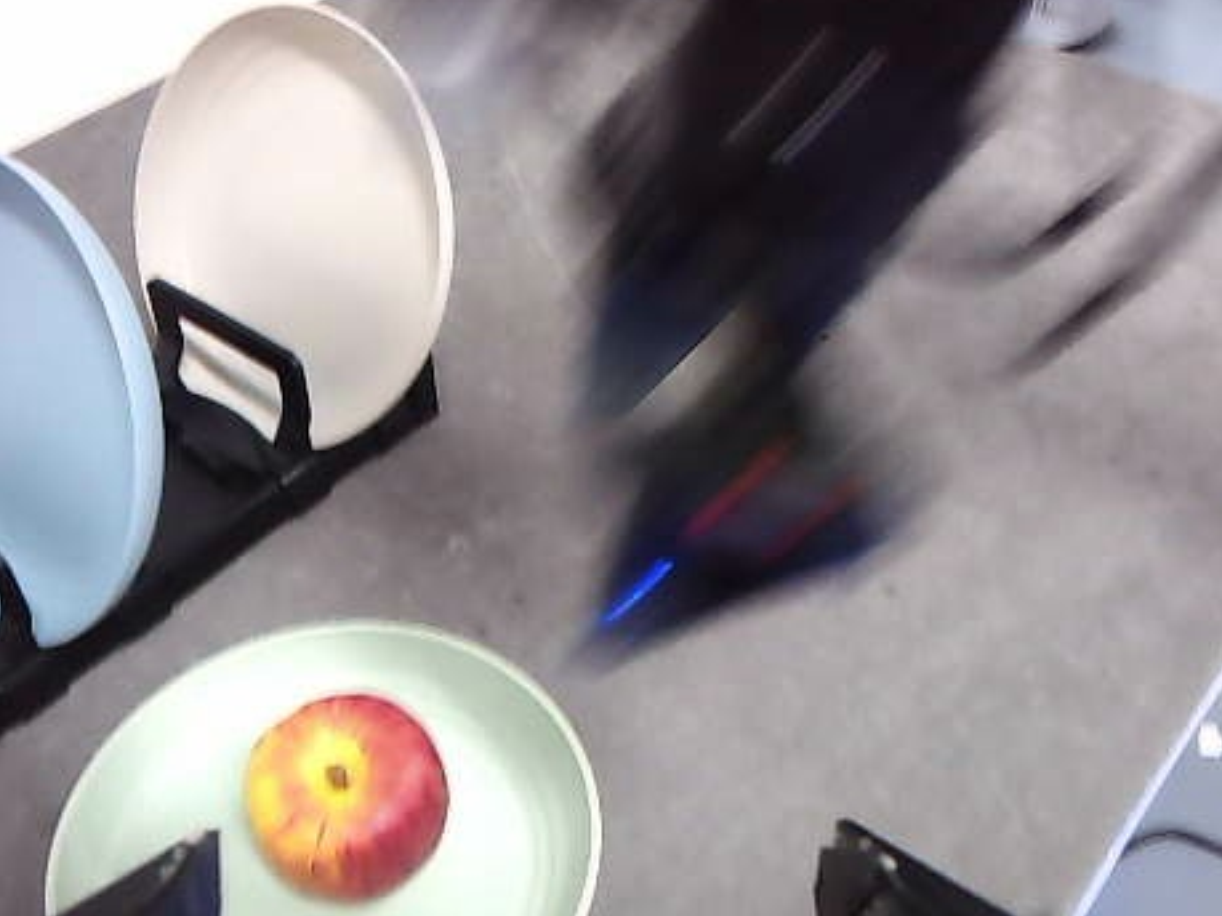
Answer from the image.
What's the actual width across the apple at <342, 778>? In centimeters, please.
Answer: 6.8
